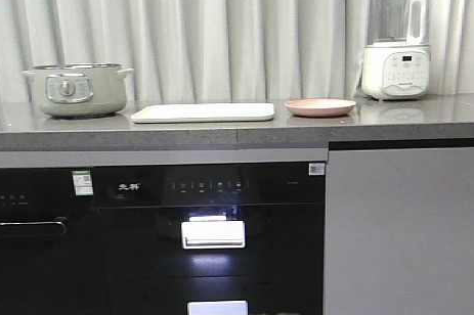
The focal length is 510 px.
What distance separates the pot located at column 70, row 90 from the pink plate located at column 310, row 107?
Estimated: 63.7 cm.

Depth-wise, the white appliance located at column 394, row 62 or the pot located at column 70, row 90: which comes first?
The pot is nearer.

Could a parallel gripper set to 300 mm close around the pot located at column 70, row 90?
yes

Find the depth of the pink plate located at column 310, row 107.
I'd say 134.6 cm.

